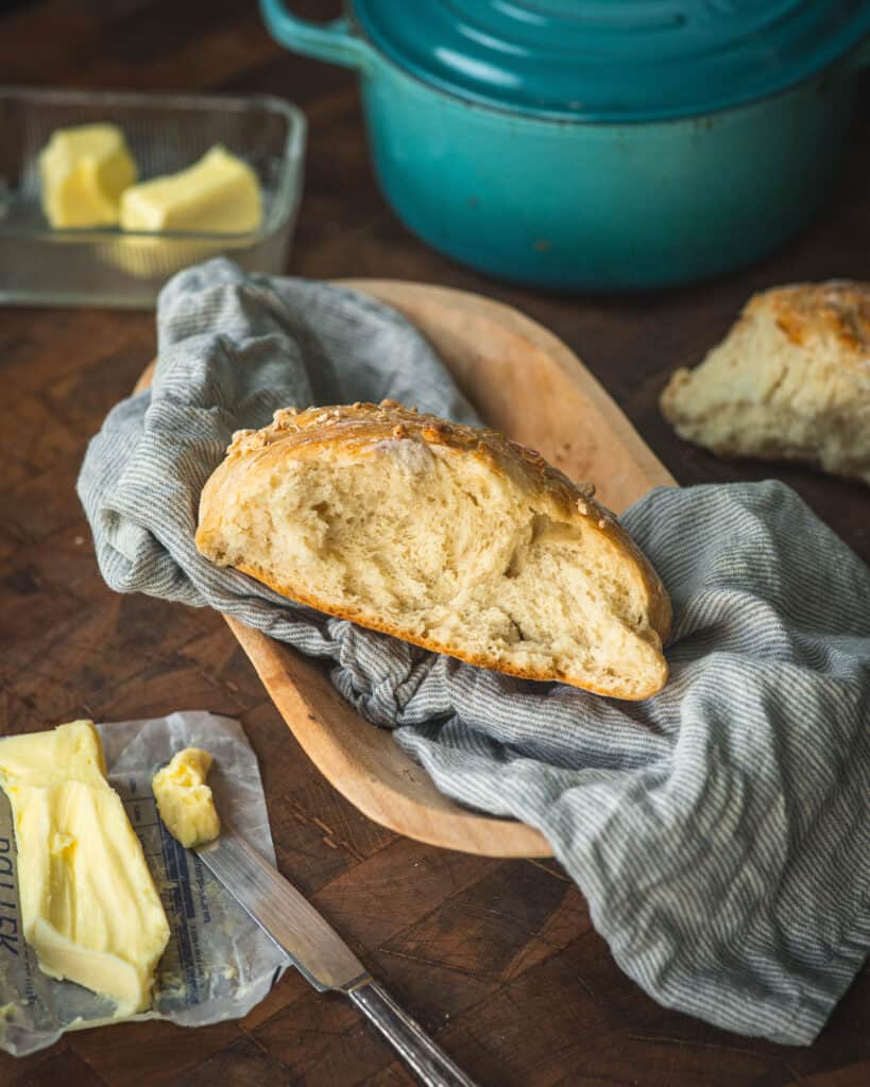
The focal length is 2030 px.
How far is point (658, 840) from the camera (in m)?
0.673
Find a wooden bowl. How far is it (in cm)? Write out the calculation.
Pixel: (528, 414)
Endpoints: (367, 814), (536, 327)
Size in the image = √((536 − 367)² + (814 − 327)²) = 515 px
True size ≈ 21.2 cm
Distance = focal length × true size ÷ size in the image = 2030 × 21.2 ÷ 515 = 83.6 cm
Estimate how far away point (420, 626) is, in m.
0.719
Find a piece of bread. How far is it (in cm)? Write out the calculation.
Pixel: (441, 544)
Endpoints: (222, 465), (666, 628)
Size in the image = √((666 − 222)² + (628 − 465)²) = 473 px
True size ≈ 16.8 cm
Distance = focal length × true size ÷ size in the image = 2030 × 16.8 ÷ 473 = 72.1 cm
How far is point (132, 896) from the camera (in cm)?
70.6
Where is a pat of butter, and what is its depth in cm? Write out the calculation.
Pixel: (197, 197)
Endpoints: (121, 210), (259, 188)
Size in the image = √((259 − 121)² + (210 − 188)²) = 140 px
True size ≈ 6.9 cm
Distance = focal length × true size ÷ size in the image = 2030 × 6.9 ÷ 140 = 100.0 cm
